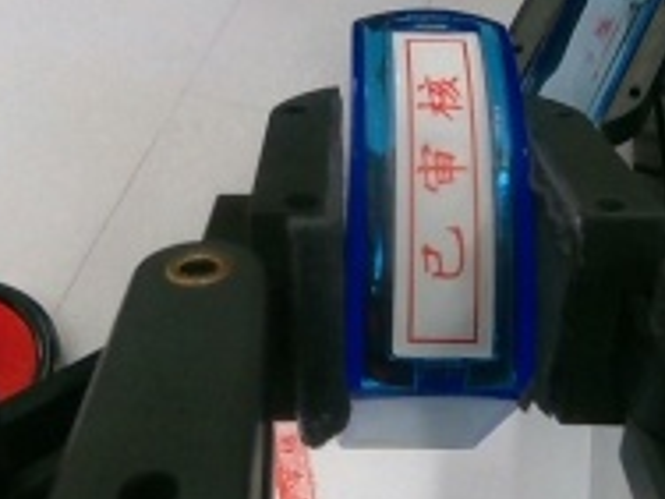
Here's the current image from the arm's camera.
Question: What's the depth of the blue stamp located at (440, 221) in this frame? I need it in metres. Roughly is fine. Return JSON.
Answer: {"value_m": 0.10}

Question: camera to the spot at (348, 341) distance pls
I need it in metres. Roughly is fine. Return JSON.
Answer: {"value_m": 0.09}

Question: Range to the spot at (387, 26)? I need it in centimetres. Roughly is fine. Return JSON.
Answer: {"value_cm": 11}

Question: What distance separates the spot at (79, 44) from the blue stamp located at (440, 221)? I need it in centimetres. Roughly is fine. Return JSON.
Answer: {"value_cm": 30}

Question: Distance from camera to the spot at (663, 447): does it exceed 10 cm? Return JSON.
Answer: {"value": false}

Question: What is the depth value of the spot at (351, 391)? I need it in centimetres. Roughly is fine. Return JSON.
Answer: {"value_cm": 10}

